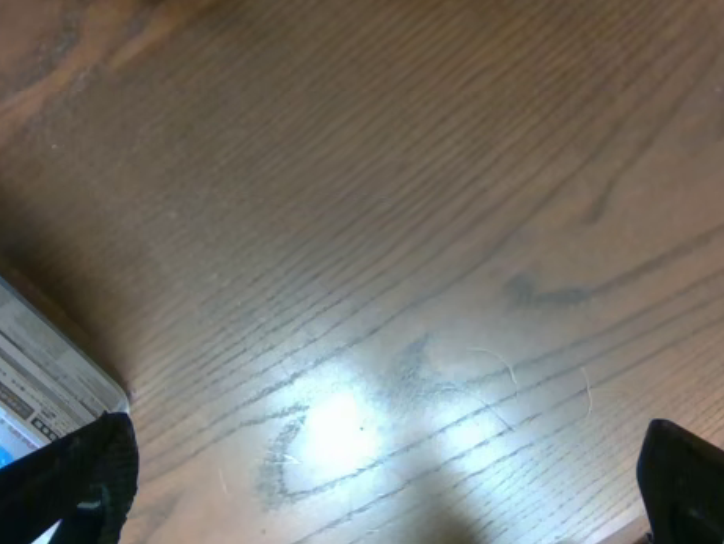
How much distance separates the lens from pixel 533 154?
23.6 centimetres

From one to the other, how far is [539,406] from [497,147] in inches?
5.54

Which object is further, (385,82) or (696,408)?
(696,408)

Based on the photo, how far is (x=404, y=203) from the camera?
23.9 cm

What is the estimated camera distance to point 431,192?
239mm

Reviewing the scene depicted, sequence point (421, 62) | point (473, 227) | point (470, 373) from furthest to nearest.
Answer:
point (470, 373)
point (473, 227)
point (421, 62)

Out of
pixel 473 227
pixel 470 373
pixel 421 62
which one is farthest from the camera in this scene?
pixel 470 373

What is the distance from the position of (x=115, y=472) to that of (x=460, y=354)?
19.5 cm

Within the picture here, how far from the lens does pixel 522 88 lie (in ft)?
0.747

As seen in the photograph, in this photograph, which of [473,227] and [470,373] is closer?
[473,227]

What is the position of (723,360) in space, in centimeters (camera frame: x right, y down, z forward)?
(20.0, 4.9, 27.0)

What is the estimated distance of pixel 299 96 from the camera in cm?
22.5

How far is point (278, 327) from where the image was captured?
0.253 metres

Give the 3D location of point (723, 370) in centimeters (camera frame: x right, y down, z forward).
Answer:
(20.1, 5.5, 27.2)

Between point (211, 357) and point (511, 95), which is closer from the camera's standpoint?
point (511, 95)

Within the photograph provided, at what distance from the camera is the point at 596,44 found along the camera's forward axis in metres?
0.224

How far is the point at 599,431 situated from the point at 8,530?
28.2cm

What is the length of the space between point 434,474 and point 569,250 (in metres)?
0.141

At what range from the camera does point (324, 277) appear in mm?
247

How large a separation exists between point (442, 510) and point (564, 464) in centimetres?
7.4

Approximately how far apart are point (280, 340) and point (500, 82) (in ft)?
0.525

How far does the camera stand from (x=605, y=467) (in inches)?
11.23

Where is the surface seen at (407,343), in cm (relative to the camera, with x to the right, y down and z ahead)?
(2.3, 3.6, 25.9)
